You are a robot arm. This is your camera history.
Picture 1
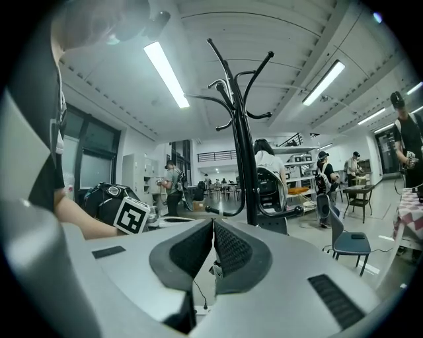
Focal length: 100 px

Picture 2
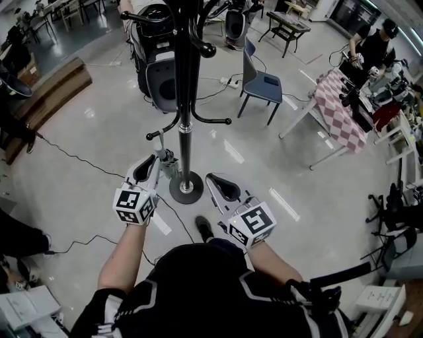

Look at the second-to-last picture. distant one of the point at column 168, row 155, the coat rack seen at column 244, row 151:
point at column 168, row 155
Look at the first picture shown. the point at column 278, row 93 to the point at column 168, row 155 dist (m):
3.92
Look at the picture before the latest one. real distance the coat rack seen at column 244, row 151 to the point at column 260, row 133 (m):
3.28
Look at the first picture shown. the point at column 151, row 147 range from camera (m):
2.92
